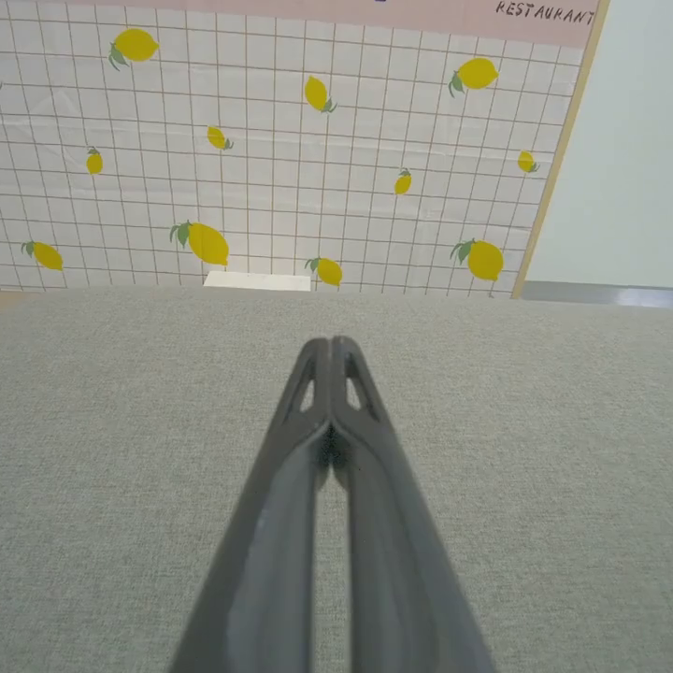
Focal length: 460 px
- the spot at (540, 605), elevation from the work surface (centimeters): 0.0
